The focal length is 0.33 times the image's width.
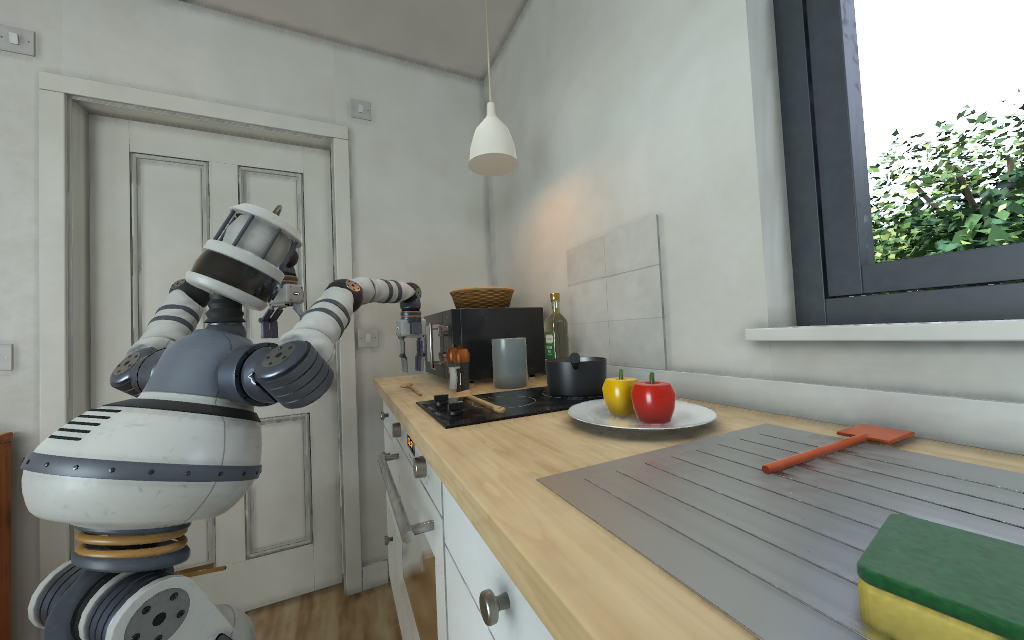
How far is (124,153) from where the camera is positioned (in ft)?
4.532

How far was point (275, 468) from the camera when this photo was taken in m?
1.538

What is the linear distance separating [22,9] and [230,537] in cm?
199.2

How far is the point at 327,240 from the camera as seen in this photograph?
1.660m

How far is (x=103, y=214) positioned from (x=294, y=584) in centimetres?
162.5

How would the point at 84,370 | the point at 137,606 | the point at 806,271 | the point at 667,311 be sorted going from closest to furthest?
the point at 137,606 → the point at 806,271 → the point at 667,311 → the point at 84,370

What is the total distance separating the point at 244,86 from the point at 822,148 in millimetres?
1951

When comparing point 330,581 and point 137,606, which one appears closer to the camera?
point 137,606

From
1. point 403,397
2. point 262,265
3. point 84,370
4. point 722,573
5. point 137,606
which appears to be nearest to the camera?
point 722,573

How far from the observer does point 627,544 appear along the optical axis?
284 mm

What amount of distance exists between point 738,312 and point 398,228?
1.452 meters

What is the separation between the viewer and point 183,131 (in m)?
1.460

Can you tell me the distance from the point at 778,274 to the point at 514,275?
108.7 cm

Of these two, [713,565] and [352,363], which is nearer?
[713,565]

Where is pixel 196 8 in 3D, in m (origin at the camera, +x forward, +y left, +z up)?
(1.431, 1.234, 1.218)

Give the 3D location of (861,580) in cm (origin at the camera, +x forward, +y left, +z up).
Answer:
(20.0, -19.1, -14.3)

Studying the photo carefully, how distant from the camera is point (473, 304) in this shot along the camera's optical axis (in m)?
1.343

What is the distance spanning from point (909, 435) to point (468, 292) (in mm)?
1121

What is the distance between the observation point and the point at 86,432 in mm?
540

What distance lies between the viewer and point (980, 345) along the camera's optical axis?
45.7 centimetres

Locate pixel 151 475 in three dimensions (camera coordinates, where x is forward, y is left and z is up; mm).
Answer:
(526, 519, -224)

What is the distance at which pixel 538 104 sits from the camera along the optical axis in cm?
142.5
